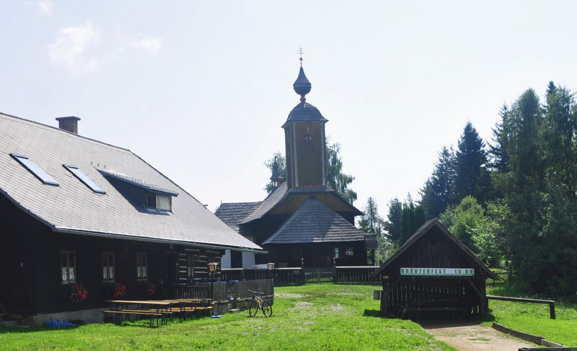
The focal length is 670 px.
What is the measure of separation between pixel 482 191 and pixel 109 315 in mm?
59958

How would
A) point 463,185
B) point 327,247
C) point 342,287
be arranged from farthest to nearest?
point 463,185 > point 327,247 > point 342,287

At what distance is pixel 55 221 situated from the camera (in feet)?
62.1

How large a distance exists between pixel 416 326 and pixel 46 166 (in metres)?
14.1

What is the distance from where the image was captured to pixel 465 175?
7836 centimetres

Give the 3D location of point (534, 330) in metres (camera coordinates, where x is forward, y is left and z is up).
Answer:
(18.80, -6.92, -4.34)

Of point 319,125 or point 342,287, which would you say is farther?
point 319,125

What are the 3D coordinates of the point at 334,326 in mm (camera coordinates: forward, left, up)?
(18714, -1283, -4200)

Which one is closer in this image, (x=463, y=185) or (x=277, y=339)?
(x=277, y=339)

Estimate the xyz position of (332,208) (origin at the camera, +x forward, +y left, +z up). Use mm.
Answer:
(53806, -3504, -2663)

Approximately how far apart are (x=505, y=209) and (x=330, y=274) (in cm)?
1123

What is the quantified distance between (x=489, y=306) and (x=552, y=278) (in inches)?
498

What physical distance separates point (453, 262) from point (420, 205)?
53502 millimetres

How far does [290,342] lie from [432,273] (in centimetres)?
904

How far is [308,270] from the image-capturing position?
4195cm

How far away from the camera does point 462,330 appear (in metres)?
19.8

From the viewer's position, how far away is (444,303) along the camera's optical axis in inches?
914

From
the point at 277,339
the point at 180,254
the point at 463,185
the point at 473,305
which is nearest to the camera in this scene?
the point at 277,339

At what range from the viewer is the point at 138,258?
2544 cm

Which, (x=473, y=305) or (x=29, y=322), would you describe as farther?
(x=473, y=305)

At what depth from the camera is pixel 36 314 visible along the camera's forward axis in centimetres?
1950

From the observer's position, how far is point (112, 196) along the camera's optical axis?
25831mm

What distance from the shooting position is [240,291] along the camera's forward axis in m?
24.7
